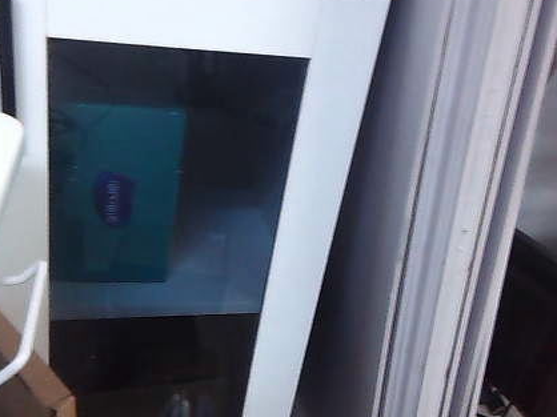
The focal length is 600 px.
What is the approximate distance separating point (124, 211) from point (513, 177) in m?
0.417

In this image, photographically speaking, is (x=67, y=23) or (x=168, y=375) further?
(x=168, y=375)

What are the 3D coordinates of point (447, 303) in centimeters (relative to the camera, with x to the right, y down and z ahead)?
(17.3, 9.7, 64.3)

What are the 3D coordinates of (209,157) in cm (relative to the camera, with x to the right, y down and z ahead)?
(-7.5, -5.5, 65.9)

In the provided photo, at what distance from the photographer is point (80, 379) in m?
0.799

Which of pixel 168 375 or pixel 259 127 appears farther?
pixel 168 375

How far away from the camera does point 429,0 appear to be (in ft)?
1.873

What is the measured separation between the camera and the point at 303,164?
676 millimetres

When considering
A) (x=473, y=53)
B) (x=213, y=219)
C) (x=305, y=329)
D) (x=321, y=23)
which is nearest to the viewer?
(x=473, y=53)

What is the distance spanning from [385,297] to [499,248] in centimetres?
14.2

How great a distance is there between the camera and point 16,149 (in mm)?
441

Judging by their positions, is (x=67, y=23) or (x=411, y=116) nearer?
(x=67, y=23)

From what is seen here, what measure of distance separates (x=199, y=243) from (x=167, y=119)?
0.167 metres

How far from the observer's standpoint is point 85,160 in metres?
0.647

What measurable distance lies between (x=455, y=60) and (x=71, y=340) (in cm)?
56.2

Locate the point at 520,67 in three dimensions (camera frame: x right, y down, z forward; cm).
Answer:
(21.0, -12.3, 53.5)

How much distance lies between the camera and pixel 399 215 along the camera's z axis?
0.662m

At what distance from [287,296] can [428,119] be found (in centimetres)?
29.7

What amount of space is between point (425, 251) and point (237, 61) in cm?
27.4

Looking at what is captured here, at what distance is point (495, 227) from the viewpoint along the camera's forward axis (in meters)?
0.617

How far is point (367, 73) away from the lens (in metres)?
0.637

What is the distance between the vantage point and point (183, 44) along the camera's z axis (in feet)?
1.881

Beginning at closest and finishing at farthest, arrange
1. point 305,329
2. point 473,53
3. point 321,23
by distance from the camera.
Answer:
point 473,53 → point 321,23 → point 305,329
